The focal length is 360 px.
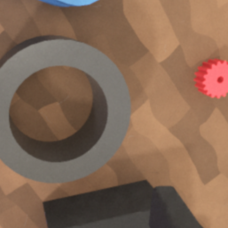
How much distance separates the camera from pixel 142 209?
1.030 ft

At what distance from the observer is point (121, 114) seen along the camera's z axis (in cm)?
28.5

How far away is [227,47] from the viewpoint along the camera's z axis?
0.35 metres

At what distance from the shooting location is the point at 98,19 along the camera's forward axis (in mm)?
308

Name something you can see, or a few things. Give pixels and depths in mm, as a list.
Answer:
- gear (216, 78): 338 mm

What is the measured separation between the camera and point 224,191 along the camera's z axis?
0.40 metres

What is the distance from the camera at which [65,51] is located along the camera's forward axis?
25.8 cm
